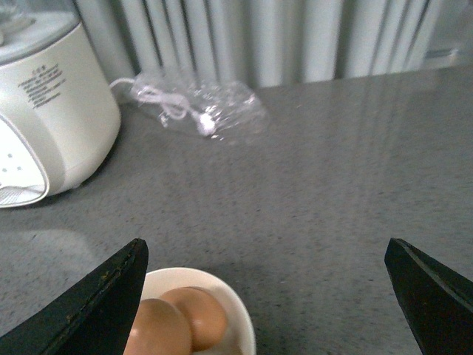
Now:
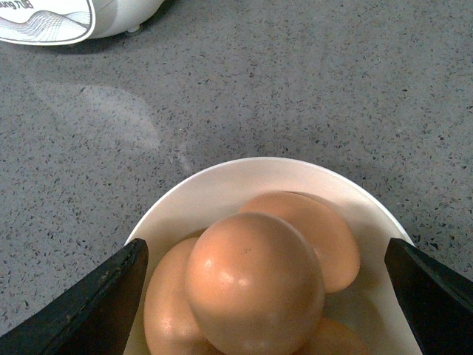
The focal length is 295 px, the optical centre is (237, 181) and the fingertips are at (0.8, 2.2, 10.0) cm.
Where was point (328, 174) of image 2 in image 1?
[205, 275]
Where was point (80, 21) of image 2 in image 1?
[37, 190]
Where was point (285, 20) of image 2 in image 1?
[184, 171]
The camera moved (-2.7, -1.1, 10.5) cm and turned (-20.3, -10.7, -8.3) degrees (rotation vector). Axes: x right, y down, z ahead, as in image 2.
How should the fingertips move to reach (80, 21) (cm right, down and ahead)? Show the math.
In image 1: (37, 190)
Lens distortion: small
Without the rotation = (37, 190) rotated by (20.3, 10.7, 8.3) degrees = (107, 62)
Shift in y = 62 - 21 = 41 px
Pixels from centre = 62 - 181 = -119 px
Depth = (focal length · move down - pixels from centre · move ahead) / shift = (295 · (-1.1) - (-119) · 10.5) / 41 = (-324.5 - (-1249.5)) / 41 = 925 / 41 = 22.6 cm
Right of the camera ≈ -12.2 cm
Down from the camera ≈ -12.4 cm
From the fingertips = (right, down, depth) - fingertips = (-12.2, -12.4, 22.6) - (0.8, 2.2, 10.0) = (-13.0, -14.6, 12.6) cm
If I closed now, would that point be between the fingertips? no
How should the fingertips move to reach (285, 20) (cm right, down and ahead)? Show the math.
In image 1: (184, 171)
Lens distortion: small
Without the rotation = (184, 171) rotated by (20.3, 10.7, 8.3) degrees = (248, 57)
Shift in x = 248 - 285 = -37 px
Pixels from centre = 248 - 237 = 11 px
Depth = (focal length · move right - pixels from centre · move ahead) / shift = (295 · (-2.7) - 11 · 10.5) / (-37) = (-796.5 - 115.5) / (-37) = -912 / (-37) = 24.6 cm
Right of the camera = (x - centre x) · depth / focal length = (285 - 237) · 24.6 / 295 = 4.0 cm
Down from the camera = (y - centre y) · depth / focal length = (20 - 181) · 24.6 / 295 = -13.4 cm
From the fingertips = (right, down, depth) - fingertips = (4.0, -13.4, 24.6) - (0.8, 2.2, 10.0) = (3.2, -15.6, 14.6) cm
If I closed now, would that point be between the fingertips? no
